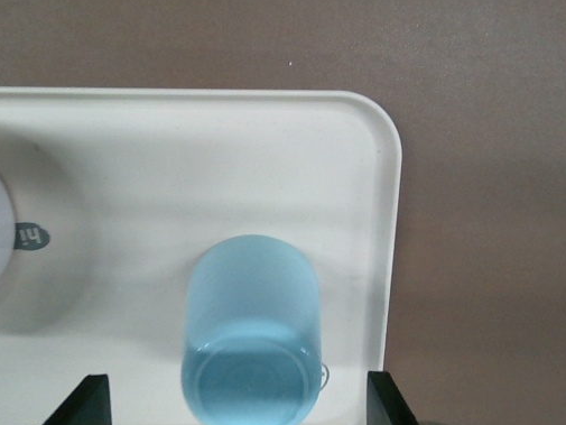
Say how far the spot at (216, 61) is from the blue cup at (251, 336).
13.5 cm.
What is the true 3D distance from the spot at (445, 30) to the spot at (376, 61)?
3.8 cm.
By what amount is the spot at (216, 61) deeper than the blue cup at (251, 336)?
5.4 cm.
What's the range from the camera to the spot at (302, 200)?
23.5 cm.
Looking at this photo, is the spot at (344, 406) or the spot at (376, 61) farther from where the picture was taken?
The spot at (344, 406).
